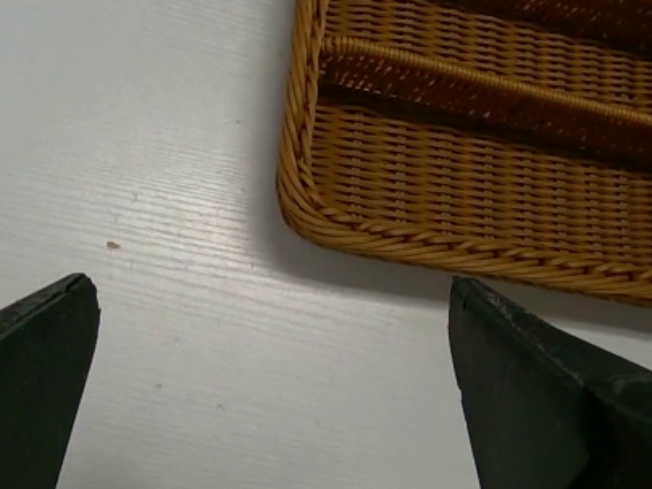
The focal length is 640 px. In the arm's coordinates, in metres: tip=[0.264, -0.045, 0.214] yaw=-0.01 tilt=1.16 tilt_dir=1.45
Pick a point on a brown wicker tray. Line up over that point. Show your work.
Brown wicker tray: pixel (557, 42)
Going straight down, the gripper lands at: (193, 343)
Gap right in the picture ≈ 0.232 m
Gap up in the picture ≈ 0.203 m
Picture right, in the arm's axes = (cos(yaw), sin(yaw)) = (cos(-0.01), sin(-0.01)) = (1.000, -0.010)
Picture up, in the arm's axes = (-sin(yaw), cos(yaw)) = (0.010, 1.000)
Move = gap right · picture right + gap up · picture up = 0.232 · (1.000, -0.010) + 0.203 · (0.010, 1.000) = (0.234, 0.201) m
Target = tip + move = (0.264, -0.045) + (0.234, 0.201) = (0.498, 0.156) m
Distance to move = √(0.234² + 0.201²) = 0.308 m
Already lined up (within 0.02 m)? 0.308 ≥ 0.02, so no
